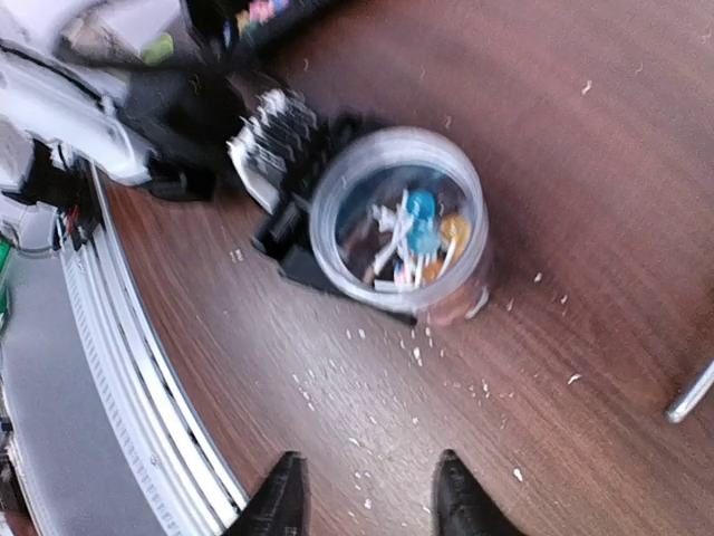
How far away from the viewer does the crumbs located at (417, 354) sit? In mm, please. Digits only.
238
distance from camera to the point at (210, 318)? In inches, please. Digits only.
12.2
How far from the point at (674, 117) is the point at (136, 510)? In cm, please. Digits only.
61.5
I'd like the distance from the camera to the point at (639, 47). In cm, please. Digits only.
21.5
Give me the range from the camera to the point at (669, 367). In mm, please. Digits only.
175
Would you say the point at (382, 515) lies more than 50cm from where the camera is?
nope
